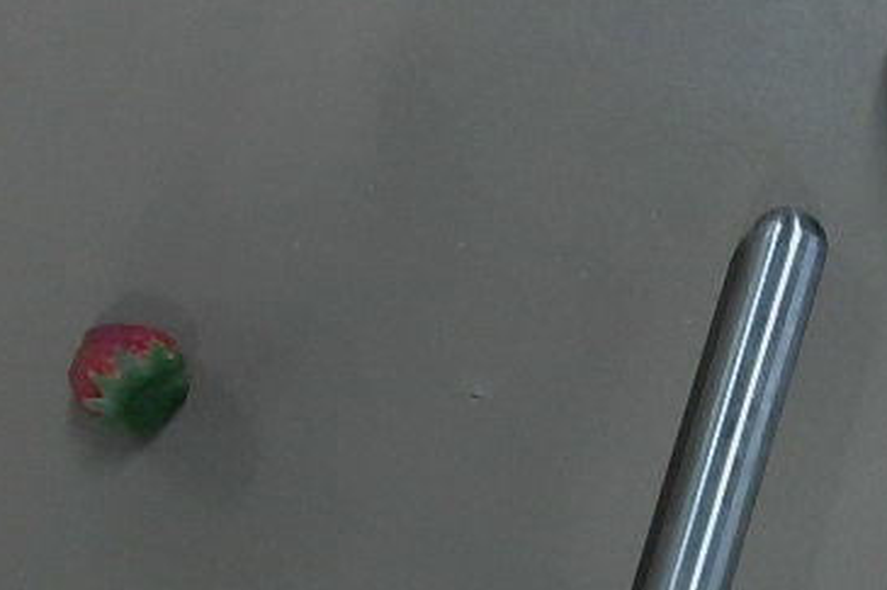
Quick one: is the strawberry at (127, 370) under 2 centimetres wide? No.
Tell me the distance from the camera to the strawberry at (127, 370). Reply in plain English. The depth of the strawberry at (127, 370) is 32.3 centimetres.
